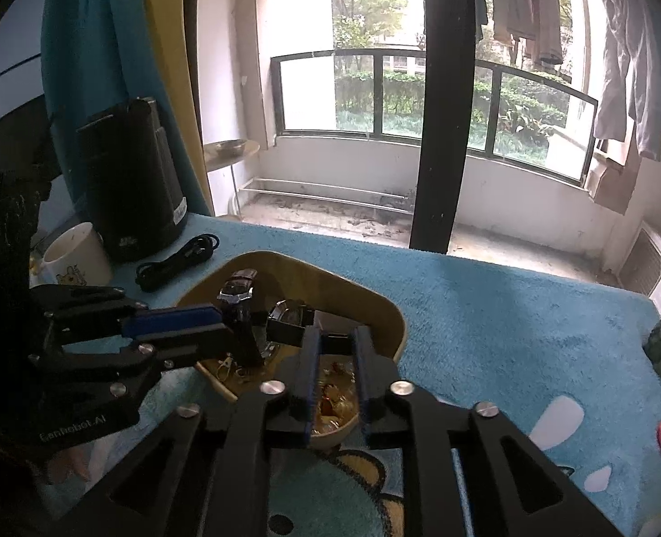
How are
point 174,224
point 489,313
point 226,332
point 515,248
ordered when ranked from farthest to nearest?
point 515,248, point 174,224, point 489,313, point 226,332

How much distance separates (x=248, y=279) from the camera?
0.189 meters

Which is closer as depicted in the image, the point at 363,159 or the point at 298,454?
the point at 298,454

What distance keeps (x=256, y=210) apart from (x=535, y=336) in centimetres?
193.9

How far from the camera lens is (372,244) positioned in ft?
1.084

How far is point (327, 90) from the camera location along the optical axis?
156.2 cm

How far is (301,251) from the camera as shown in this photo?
1.087 ft

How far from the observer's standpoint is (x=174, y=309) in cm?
13.6

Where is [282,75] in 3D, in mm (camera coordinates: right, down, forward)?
(-344, -1354, 1575)

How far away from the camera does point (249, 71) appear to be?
147.5 cm

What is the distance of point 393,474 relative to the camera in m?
0.135

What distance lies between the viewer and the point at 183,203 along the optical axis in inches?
14.61

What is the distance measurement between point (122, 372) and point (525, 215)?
1.936m

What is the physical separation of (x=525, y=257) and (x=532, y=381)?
5.422 ft

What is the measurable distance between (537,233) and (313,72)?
185.0 centimetres

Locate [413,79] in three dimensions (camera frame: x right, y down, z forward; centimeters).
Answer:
(49.8, -113.8, 132.3)

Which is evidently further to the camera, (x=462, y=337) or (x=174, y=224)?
(x=174, y=224)

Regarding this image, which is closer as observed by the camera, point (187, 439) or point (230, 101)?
point (187, 439)

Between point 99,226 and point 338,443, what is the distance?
399mm

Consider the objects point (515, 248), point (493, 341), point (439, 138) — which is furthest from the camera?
point (515, 248)

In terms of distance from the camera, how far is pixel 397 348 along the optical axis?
0.546 ft

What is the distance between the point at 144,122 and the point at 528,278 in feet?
1.501

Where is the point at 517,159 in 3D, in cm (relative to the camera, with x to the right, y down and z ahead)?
(118.3, -69.1, 135.5)
